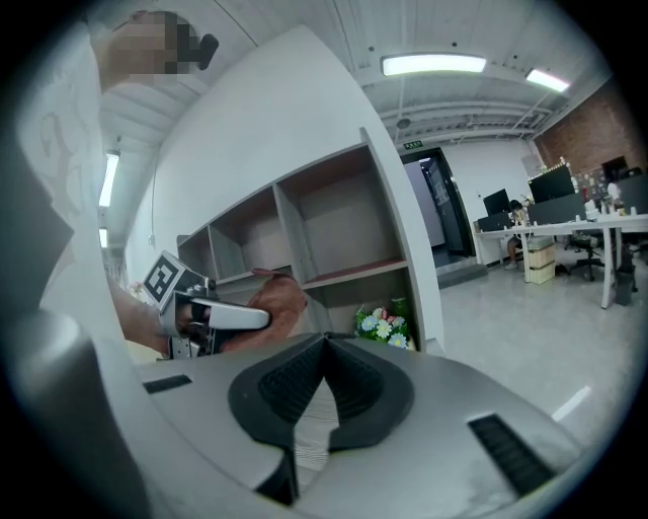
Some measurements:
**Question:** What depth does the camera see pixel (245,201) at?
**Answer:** Around 412 mm.

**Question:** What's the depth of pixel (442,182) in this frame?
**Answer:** Looks like 2590 mm.

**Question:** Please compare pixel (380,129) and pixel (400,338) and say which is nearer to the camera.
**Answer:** I'd say pixel (400,338).

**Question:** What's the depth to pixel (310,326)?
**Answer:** Pixel (310,326) sits about 362 mm away.

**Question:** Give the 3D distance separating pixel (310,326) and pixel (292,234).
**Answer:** Roughly 241 mm in a straight line.

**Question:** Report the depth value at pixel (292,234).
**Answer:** Close to 388 mm.

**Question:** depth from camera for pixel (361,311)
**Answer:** Its depth is about 409 mm.

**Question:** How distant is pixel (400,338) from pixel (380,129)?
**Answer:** Straight line: 604 mm.

